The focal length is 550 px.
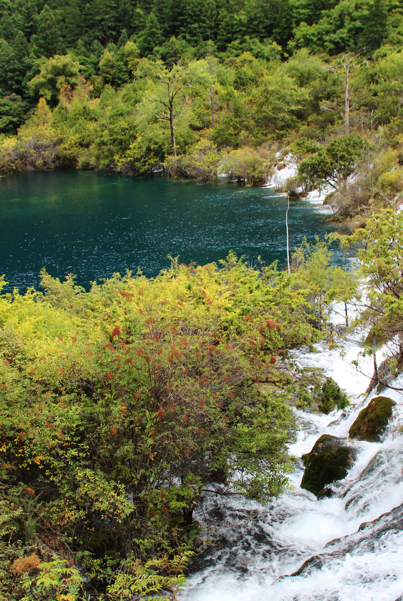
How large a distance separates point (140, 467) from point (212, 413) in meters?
1.68

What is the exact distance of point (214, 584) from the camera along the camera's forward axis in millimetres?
9953

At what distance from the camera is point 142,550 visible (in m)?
9.24

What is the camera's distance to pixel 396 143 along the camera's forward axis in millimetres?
40592

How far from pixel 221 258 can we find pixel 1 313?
16.6 meters

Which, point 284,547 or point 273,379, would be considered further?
point 273,379

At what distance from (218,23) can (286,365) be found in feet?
248

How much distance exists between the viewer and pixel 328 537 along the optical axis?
10923 millimetres

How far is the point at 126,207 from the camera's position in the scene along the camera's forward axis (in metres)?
45.5

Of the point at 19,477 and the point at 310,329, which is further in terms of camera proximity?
the point at 310,329

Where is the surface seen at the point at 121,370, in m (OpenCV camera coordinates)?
(-1.50, 1.34, 10.42)

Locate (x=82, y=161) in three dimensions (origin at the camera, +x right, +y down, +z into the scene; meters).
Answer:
(-14.95, -17.49, 70.90)

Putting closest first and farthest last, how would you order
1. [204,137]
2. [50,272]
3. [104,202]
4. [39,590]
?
[39,590], [50,272], [104,202], [204,137]

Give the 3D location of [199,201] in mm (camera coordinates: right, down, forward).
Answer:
(-160, -8065, 45536)

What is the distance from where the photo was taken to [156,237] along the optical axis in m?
35.5

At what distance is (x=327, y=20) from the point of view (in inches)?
2700

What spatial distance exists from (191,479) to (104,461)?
5.70 feet

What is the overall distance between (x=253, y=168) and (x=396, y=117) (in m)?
13.6

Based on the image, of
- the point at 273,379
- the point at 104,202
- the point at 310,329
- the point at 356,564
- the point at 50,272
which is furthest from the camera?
the point at 104,202

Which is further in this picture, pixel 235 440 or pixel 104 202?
pixel 104 202

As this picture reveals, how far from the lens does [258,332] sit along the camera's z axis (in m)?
13.2

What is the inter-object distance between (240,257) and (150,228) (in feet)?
37.0

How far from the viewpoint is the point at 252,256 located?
29.3 meters
